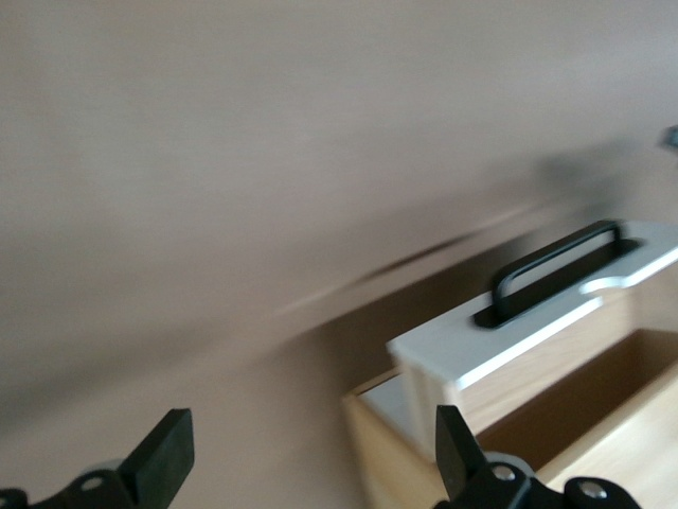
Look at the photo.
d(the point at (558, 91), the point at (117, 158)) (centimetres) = 52
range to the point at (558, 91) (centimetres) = 52
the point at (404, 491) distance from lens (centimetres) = 37
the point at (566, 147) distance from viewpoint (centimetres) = 55
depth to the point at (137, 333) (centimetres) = 34
